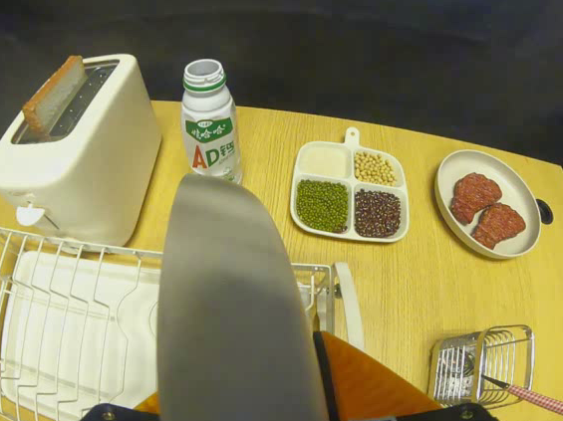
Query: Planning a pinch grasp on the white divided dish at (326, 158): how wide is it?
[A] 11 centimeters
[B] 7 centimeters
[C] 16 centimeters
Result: [C] 16 centimeters
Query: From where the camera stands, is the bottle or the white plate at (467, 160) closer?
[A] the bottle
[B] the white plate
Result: [A] the bottle
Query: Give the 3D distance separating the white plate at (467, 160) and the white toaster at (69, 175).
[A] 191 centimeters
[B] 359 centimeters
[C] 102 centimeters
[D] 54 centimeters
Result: [D] 54 centimeters
